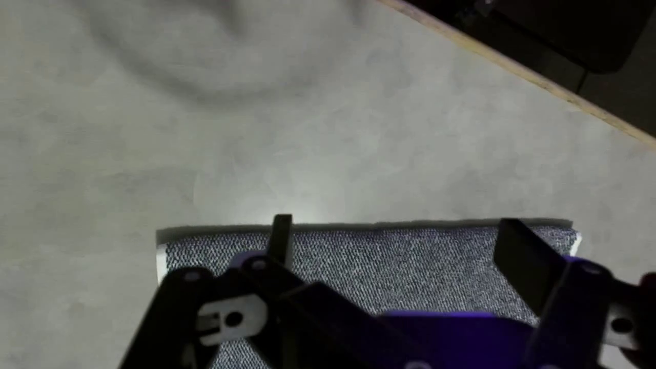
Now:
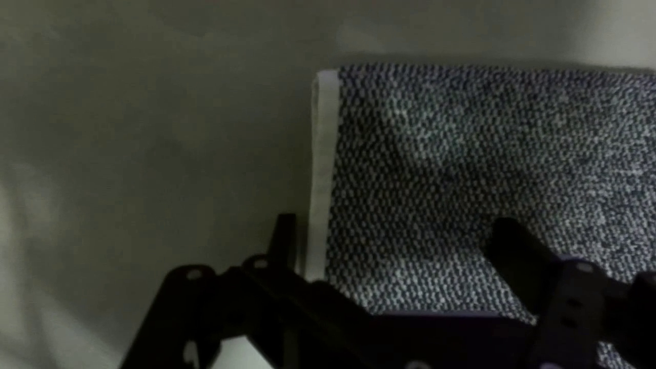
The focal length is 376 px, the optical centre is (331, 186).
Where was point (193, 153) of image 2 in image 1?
[93, 303]
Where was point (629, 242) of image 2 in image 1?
hidden
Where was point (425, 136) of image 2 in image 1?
hidden
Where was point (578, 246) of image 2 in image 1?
hidden
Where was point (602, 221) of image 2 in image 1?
hidden
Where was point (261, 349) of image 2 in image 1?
on the gripper
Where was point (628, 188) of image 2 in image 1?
hidden
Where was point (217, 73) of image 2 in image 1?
[98, 269]
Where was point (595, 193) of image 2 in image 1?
hidden
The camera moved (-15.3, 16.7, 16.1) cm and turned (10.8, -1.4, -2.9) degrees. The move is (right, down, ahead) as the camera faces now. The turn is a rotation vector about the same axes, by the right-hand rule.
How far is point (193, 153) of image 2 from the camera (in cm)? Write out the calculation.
In image 1: (93, 303)
Lens distortion: small
With the camera's turn undone = (93, 303) rotated by (-10.8, 1.4, 2.9) degrees = (80, 371)
Parallax in y = 371 - 153 = 218 px
Pixels from centre = 371 - 186 = 185 px
Depth = (focal length · move down - pixels from centre · move ahead) / parallax = (376 · 16.7 - 185 · 16.1) / 218 = (6279.2 - 2978.5) / 218 = 3300.7 / 218 = 15.1 cm
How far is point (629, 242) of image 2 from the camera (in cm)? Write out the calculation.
In image 1: hidden, so can't triangulate
Depth ≈ 17.9 cm
